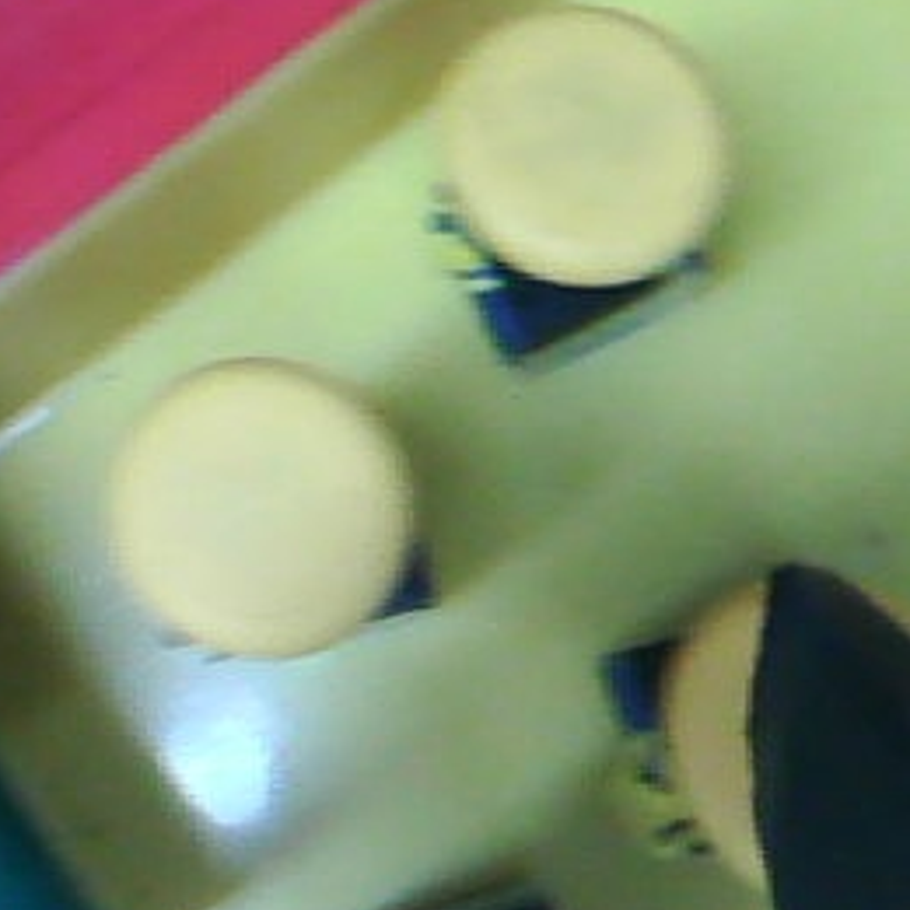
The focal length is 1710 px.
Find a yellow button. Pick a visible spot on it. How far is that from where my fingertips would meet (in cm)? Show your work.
Where the fingertips would meet: at (378, 714), depth ~ 11.7 cm
Yellow button: at (586, 145), depth ~ 22.4 cm
Forward = object depth - fingertip depth = 22.4 - 11.7 = 10.7 cm
Right of the fingertips ~ 2.8 cm
Down from the fingertips ~ -4.5 cm
Straight-line distance = sqrt(forward**2 + right**2 + down**2) = sqrt(10.7**2 + 2.8**2 + (-4.5)**2) = 11.9 cm
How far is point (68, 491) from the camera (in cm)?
28.9
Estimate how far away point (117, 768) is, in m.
0.28
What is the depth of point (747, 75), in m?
0.30
